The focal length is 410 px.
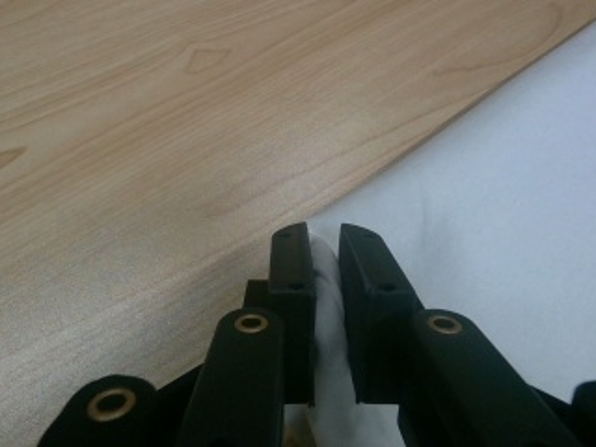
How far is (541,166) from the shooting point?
0.138 meters

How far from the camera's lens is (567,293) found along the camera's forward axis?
0.106 meters

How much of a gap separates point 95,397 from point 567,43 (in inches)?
8.67

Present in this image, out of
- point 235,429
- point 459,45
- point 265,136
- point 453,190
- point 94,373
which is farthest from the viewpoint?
point 459,45

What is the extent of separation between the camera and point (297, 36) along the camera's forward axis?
0.564 ft

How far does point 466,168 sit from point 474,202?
0.014 metres

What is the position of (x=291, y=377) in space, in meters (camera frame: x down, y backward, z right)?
(0.028, -0.074, -0.001)

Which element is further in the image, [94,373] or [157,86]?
[157,86]

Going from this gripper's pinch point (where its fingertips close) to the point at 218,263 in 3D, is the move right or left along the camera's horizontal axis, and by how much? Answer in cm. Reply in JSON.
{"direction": "left", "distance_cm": 2.9}

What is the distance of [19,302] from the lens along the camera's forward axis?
0.350 ft

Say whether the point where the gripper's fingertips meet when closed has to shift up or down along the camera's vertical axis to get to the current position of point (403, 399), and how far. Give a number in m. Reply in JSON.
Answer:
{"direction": "down", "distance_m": 0.023}

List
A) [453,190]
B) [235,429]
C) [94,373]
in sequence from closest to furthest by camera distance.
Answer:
1. [235,429]
2. [94,373]
3. [453,190]

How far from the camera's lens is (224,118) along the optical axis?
14.6 centimetres

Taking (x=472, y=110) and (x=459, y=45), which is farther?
(x=459, y=45)

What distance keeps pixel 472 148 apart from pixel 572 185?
1.38 inches

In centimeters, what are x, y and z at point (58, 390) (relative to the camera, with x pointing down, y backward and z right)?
(4.2, -9.9, -6.0)

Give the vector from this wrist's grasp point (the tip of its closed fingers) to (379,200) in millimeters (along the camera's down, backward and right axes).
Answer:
(-14, -2, 17)

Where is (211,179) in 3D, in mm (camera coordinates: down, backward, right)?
(-15, -134, -29)

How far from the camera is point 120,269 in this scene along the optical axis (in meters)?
0.115

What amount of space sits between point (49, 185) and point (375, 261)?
104 mm

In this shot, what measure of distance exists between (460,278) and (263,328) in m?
0.058

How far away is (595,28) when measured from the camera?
186mm

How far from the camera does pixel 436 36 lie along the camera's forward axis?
18.7 centimetres

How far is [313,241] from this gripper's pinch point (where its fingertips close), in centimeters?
1.4

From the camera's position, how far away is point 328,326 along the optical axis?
0.086 m

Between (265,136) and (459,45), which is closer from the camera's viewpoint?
(265,136)

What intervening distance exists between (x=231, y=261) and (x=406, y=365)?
6.8cm
